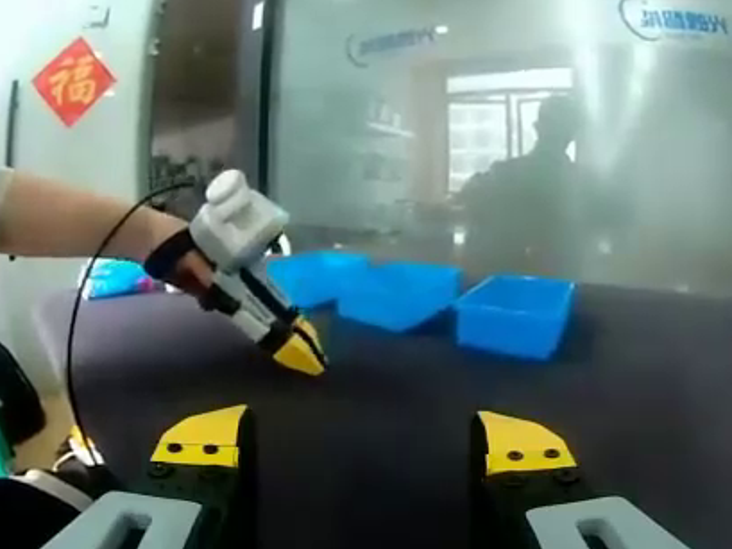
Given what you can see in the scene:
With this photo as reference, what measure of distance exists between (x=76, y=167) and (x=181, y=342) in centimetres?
150.2

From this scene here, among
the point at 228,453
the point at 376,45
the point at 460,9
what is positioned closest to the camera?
the point at 228,453

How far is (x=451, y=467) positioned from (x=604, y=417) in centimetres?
13.8

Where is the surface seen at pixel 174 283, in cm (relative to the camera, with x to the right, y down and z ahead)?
(-18.1, 1.2, 32.7)

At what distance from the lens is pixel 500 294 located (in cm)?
50.5

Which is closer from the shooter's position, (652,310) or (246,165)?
(652,310)

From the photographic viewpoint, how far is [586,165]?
1.956ft

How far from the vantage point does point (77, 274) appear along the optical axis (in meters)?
1.392

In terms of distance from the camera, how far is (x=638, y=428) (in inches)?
8.79

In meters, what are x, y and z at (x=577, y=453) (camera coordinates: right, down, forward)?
(0.146, 0.130, 0.215)

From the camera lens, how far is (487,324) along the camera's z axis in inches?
15.30

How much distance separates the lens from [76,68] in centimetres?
115.1

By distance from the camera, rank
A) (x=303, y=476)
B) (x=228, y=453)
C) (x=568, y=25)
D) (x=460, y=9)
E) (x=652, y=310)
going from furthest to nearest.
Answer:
1. (x=460, y=9)
2. (x=568, y=25)
3. (x=652, y=310)
4. (x=303, y=476)
5. (x=228, y=453)

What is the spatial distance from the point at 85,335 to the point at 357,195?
0.675 m

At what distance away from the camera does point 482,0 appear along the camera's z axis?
61.5 centimetres

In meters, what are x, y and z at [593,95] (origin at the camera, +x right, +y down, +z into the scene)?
(0.423, -0.321, 0.553)

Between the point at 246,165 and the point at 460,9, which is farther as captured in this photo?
the point at 246,165

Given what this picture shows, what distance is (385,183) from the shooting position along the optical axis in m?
0.849

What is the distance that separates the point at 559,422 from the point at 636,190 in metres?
0.522

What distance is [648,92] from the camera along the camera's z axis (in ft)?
1.600

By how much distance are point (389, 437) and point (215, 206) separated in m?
0.229

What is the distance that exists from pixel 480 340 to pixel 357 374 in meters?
0.141

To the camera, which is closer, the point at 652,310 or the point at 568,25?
the point at 652,310
